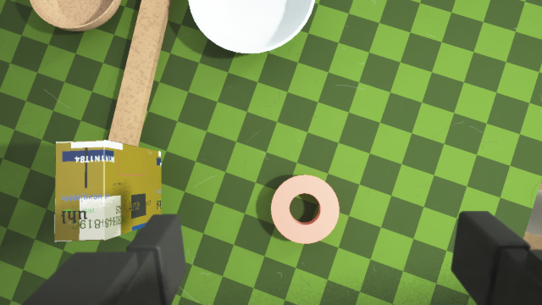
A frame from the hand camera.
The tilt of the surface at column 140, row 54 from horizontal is 0 degrees.
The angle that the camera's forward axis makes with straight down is 5 degrees.
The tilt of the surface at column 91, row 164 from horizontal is 0 degrees.
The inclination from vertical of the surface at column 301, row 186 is 90 degrees.
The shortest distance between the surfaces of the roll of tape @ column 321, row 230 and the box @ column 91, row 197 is 121 mm.
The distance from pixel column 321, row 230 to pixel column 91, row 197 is 210 mm.
